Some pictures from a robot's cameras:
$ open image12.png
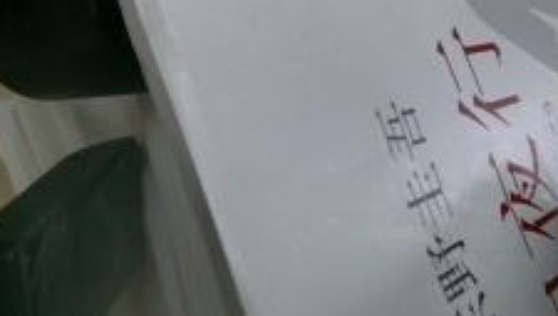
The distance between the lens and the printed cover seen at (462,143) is 3.2in.
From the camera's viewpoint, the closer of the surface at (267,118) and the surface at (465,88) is the surface at (267,118).
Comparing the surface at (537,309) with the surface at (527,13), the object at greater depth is the surface at (527,13).
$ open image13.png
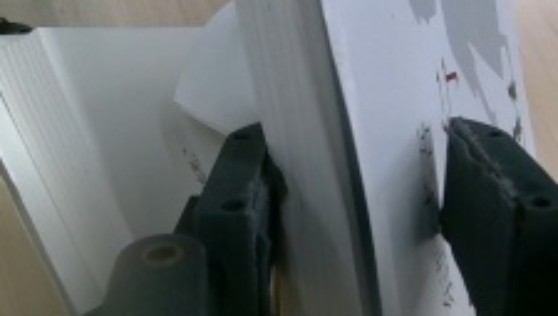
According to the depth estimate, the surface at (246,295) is 3.0in from the camera.
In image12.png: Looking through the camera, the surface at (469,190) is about 3.1in away.
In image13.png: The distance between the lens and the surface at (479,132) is 3.8in.
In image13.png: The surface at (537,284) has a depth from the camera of 2.9in.
